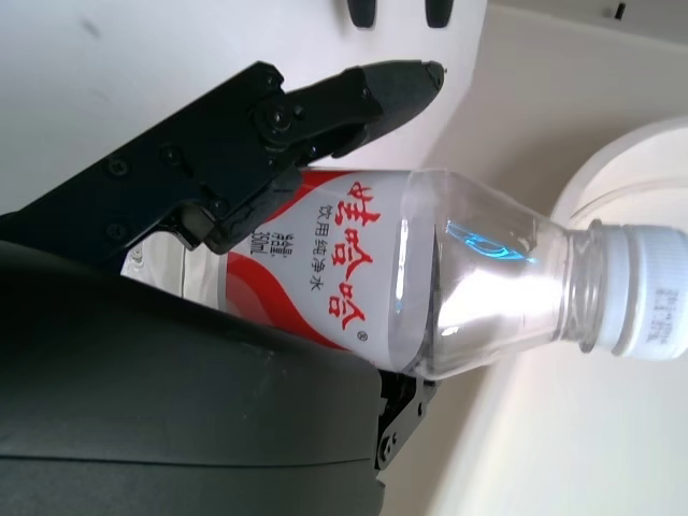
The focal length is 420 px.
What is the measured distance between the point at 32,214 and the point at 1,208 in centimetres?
13.7

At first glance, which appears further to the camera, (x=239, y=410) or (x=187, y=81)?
(x=187, y=81)

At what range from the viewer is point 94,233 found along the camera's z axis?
6.8 cm

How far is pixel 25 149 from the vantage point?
16.7 cm

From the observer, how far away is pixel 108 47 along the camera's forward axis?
0.182 metres

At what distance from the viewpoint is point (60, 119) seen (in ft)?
0.574

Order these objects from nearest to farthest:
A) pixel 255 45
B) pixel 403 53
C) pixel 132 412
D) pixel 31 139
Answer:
pixel 132 412 < pixel 31 139 < pixel 255 45 < pixel 403 53

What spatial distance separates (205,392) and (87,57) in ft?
0.589

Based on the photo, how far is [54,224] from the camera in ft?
0.214

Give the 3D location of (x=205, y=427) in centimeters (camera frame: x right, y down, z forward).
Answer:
(-2.1, 2.4, 6.0)

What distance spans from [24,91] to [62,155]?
0.094 ft

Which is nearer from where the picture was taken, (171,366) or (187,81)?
(171,366)

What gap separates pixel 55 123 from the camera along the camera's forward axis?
0.174m

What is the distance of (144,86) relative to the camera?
205 millimetres

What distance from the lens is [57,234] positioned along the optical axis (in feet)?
0.215

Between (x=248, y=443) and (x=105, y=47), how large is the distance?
0.190m

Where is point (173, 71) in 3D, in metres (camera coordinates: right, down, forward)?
(-0.093, -0.097, 0.216)
